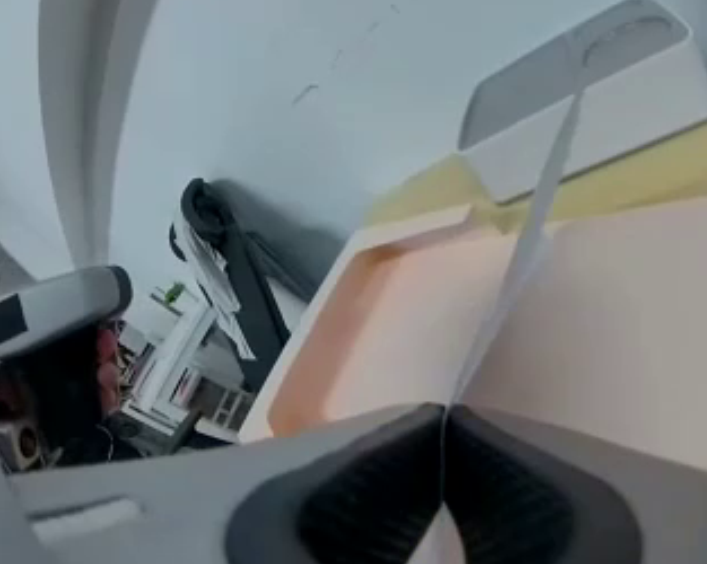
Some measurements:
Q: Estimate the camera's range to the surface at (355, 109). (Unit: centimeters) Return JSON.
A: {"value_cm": 58.0}
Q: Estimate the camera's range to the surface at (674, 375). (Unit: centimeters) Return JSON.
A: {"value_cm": 14.4}
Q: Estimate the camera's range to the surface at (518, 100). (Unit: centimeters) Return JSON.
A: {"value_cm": 30.9}
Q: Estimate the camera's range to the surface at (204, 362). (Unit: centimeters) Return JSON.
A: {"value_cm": 247.8}
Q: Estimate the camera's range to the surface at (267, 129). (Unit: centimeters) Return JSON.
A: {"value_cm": 70.9}
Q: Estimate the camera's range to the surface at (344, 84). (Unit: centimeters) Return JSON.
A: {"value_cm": 54.7}
